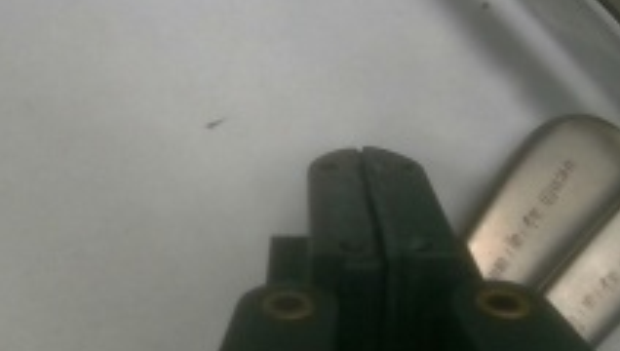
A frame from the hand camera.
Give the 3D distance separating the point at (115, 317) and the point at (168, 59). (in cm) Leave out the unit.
4.8

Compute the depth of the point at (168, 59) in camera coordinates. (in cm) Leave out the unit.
11.9

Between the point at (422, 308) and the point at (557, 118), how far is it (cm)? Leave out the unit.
5.3

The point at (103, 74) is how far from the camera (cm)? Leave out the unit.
11.9

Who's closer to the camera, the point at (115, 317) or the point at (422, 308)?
point at (422, 308)

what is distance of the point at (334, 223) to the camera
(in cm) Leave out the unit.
8.0

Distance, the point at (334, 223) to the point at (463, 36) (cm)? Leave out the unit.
5.6

